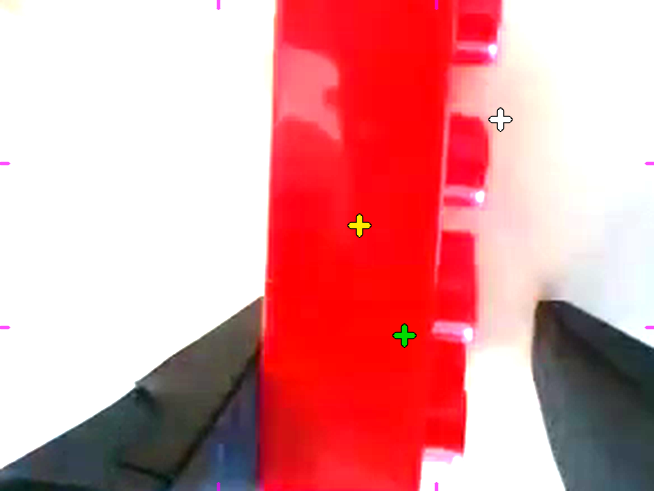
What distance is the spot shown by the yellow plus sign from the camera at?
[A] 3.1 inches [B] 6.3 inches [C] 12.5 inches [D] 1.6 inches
A

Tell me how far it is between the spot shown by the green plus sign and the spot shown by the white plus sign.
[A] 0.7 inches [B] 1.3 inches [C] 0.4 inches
B

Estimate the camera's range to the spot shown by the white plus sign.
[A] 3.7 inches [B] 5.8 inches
A

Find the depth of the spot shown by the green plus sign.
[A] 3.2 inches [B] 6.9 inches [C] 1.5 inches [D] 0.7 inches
A

